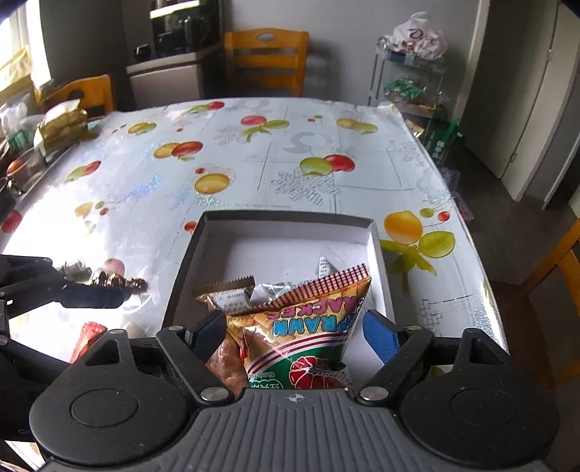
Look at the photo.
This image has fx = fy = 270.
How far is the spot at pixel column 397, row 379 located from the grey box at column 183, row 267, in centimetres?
roughly 23.1cm
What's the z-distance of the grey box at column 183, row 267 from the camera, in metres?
0.247m, roughly.
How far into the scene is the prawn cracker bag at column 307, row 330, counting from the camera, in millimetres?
Roughly 139mm.
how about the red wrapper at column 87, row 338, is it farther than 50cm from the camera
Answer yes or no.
no
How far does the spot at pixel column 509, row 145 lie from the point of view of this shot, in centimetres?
Around 162.9cm.
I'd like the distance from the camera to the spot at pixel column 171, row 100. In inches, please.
Roughly 41.8in.
